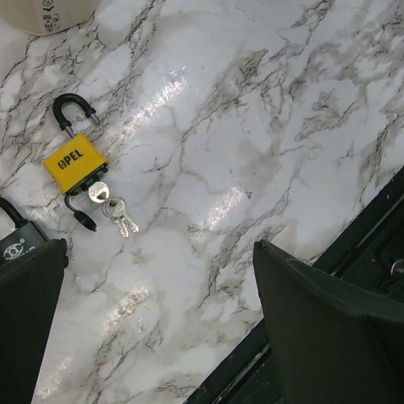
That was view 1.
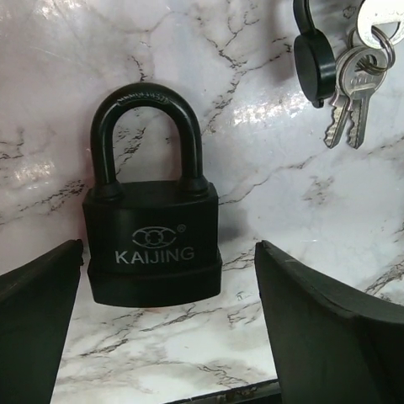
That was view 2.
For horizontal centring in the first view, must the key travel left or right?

Right.

